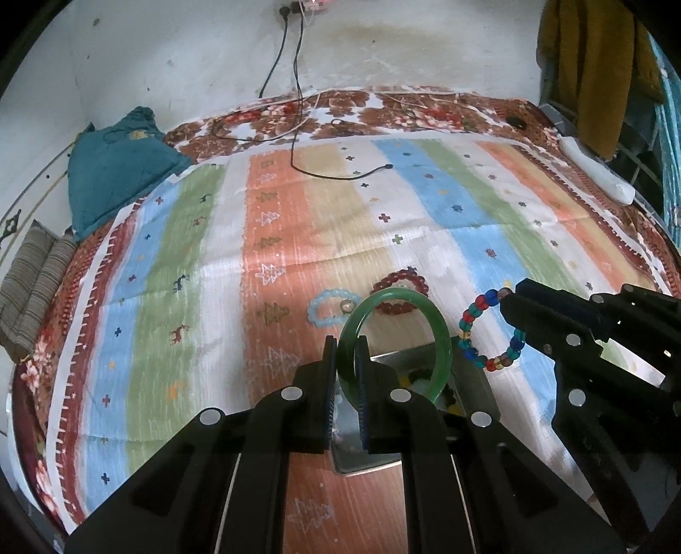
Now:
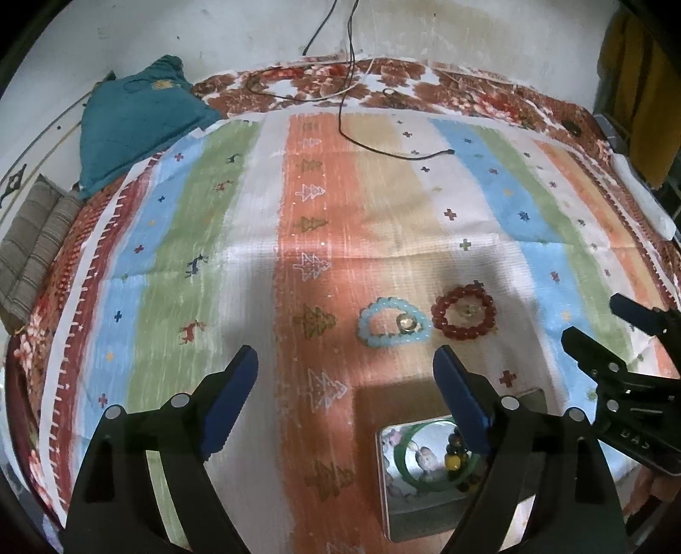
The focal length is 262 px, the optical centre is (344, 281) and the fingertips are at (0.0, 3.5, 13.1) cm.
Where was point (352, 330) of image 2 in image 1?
[303, 316]
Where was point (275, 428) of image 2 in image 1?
[244, 394]
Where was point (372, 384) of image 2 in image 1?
[321, 354]
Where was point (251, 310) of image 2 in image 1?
[224, 311]
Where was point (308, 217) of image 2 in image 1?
[267, 237]
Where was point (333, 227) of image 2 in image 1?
[286, 242]
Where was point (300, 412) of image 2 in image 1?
[263, 379]
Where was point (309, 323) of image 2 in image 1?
[269, 314]
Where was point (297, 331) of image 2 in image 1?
[259, 321]
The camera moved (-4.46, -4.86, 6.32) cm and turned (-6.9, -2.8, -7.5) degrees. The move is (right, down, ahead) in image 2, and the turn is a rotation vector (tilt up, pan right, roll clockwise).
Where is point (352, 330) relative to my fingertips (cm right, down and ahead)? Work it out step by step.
Match in image 1: (303, 316)
Lens distortion: small
Without the rotation = (303, 316) rotated by (6.9, 2.8, 7.5) degrees = (314, 279)
Parallax in y = 279 − 330 = -51 px
Pixels from centre = 279 − 281 = -2 px
Depth = (focal length × move down − pixels from centre × move ahead) / parallax = (262 × (-4.86) − (-2) × 6.32) / (-51) = (-1273.32 − (-12.64)) / (-51) = -1260.68 / (-51) = 24.7 cm
Right of the camera = (x − centre x) × depth / focal length = (352 − 344) × 24.7 / 262 = 0.8 cm
Down from the camera = (y − centre y) × depth / focal length = (330 − 281) × 24.7 / 262 = 4.6 cm
Offset = (right, down, depth) − fingertips = (0.8, 4.6, 24.7) − (0.0, 3.5, 13.1) = (0.8, 1.1, 11.6) cm
Is that point where the fingertips would close? no
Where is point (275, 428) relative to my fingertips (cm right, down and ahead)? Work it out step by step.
Match in image 1: (244, 394)
Lens distortion: noticeable, but triangulation still works here
Without the rotation = (244, 394) rotated by (6.9, 2.8, 7.5) degrees = (251, 345)
Parallax in y = 345 − 428 = -83 px
Pixels from centre = 345 − 281 = 64 px
Depth = (focal length × move down − pixels from centre × move ahead) / parallax = (262 × (-4.86) − 64 × 6.32) / (-83) = (-1273.32 − 404.48) / (-83) = -1677.8 / (-83) = 20.2 cm
Right of the camera ≈ -6.2 cm
Down from the camera ≈ 13.2 cm
Offset = (right, down, depth) − fingertips = (-6.2, 13.2, 20.2) − (0.0, 3.5, 13.1) = (-6.2, 9.7, 7.1) cm
Is that point where the fingertips would close? no
